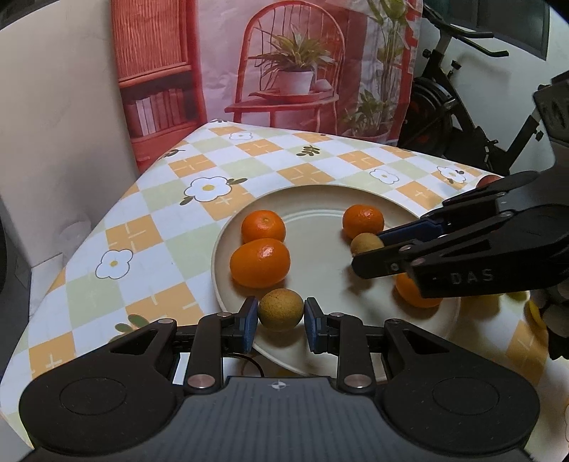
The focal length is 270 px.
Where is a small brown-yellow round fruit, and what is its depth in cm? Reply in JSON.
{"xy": [281, 309], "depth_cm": 14.4}
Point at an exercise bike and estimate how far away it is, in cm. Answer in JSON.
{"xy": [462, 107], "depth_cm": 93.7}
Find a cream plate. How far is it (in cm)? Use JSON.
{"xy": [320, 256], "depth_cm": 22.2}
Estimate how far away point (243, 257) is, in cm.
18.0
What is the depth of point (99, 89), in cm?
62.7
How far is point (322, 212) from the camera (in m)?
0.26
